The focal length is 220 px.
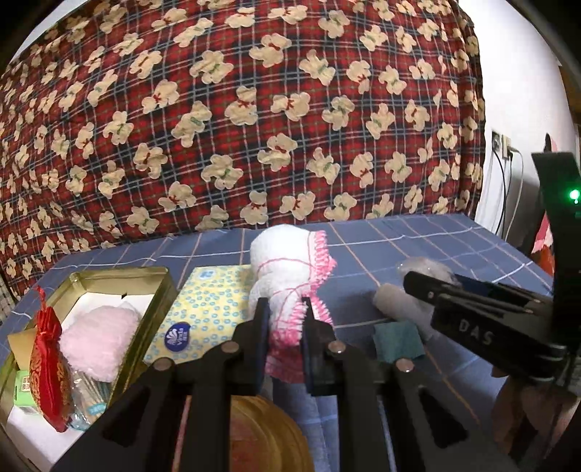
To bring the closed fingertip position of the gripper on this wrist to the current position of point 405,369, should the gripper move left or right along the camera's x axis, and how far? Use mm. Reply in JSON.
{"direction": "right", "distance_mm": 42}

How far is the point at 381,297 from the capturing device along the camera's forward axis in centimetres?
21.4

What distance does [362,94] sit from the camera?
351 mm

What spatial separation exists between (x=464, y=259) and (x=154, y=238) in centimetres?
62.1

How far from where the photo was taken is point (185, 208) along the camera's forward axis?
1.322ft

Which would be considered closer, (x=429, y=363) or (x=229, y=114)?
(x=429, y=363)

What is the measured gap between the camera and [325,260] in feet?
0.47

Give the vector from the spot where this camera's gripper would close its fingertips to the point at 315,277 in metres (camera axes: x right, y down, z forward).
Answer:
(0.019, -0.017, 0.004)

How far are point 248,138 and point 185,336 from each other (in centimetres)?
34.1

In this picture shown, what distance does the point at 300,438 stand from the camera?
88mm

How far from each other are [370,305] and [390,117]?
0.40 m

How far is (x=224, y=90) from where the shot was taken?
303 mm

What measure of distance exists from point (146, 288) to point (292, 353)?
0.772 feet

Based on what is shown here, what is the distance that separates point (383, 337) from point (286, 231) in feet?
0.39

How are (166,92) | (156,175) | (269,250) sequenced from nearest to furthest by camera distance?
(269,250), (166,92), (156,175)

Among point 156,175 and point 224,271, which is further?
point 156,175

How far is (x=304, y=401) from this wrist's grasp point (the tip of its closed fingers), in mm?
85

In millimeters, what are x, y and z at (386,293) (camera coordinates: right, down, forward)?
(108, 47, 213)

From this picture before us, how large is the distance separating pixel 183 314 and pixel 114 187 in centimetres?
36.8

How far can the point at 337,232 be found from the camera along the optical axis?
42.1cm

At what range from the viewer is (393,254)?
0.33 m

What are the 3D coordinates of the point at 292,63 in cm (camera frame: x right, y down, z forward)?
(1.5, -33.5, 29.8)

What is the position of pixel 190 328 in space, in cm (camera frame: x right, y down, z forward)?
(-6.9, 5.9, 14.6)

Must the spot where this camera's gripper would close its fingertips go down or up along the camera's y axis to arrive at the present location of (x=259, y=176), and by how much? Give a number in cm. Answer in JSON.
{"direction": "up", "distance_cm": 17.0}

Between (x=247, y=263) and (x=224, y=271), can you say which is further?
(x=247, y=263)

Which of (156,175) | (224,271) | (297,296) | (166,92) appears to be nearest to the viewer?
(297,296)

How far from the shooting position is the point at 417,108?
0.37 m
